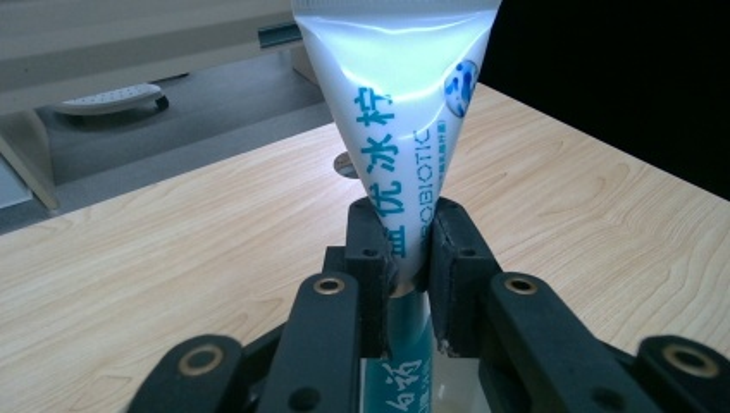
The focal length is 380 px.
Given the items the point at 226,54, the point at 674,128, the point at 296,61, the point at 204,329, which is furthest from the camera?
the point at 296,61

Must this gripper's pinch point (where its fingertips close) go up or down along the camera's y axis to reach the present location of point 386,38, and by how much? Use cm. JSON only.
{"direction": "up", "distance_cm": 4.1}

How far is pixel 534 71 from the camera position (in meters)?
1.04

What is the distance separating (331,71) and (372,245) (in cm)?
3.8

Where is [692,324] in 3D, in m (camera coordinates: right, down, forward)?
(0.220, 0.079, 0.249)

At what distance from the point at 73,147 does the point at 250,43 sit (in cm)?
87.0

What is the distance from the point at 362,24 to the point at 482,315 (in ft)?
0.21

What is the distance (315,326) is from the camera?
0.06 m

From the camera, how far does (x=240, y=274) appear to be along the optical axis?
0.927ft

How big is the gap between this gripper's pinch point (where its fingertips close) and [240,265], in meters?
0.21

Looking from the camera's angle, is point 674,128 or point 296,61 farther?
point 296,61

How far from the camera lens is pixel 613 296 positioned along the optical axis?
0.27 meters

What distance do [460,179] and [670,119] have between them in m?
0.88

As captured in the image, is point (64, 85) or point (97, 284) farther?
point (64, 85)

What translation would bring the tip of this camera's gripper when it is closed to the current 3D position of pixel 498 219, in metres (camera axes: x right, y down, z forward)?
(0.106, 0.004, 0.211)

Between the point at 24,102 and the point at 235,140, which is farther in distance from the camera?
the point at 235,140

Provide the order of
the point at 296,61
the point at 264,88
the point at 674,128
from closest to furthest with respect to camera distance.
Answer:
1. the point at 674,128
2. the point at 264,88
3. the point at 296,61

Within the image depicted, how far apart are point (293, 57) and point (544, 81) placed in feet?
4.62

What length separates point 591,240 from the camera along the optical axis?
12.03 inches

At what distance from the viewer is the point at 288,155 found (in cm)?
39.5

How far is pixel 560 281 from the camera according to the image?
0.28m

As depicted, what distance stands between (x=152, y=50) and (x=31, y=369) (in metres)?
1.18

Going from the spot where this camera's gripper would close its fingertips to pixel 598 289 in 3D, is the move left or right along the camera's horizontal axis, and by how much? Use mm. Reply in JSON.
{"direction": "right", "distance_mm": 159}

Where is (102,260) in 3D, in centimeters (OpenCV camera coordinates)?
(-20.7, 4.2, 29.2)

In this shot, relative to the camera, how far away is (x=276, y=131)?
5.191 ft

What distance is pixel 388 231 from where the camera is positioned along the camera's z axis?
0.297 feet

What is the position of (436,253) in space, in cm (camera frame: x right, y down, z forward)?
(1.7, 1.1, 8.9)
